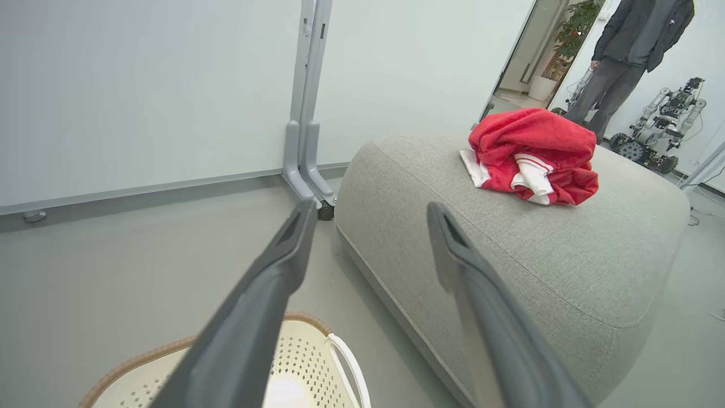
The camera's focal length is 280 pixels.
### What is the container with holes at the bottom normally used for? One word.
Storage

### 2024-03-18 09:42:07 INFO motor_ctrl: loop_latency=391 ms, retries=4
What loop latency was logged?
The logged loop latency was 391 ms.

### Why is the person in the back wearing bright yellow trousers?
They aren't; the trousers are dark grey.

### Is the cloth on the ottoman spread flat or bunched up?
The cloth is bunched up in a pile.

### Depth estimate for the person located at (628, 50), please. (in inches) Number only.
79.5

